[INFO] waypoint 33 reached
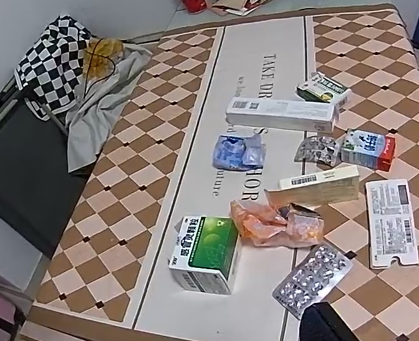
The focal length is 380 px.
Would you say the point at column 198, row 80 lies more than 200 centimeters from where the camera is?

no

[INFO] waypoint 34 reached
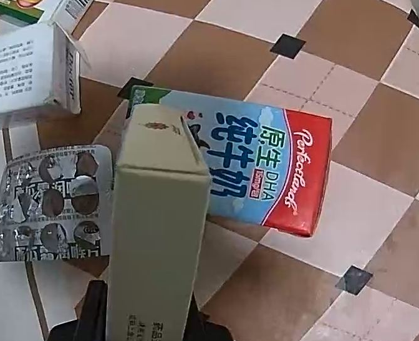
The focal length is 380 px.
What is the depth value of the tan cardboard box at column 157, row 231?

7.5 centimeters

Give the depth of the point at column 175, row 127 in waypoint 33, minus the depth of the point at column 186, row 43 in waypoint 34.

58.5 centimeters

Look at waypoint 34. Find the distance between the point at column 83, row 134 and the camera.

18.1 centimeters

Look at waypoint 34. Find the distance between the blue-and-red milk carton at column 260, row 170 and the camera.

14.2 centimeters

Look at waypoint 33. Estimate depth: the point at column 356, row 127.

61.9 centimeters

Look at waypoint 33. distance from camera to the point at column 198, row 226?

49.9 centimeters

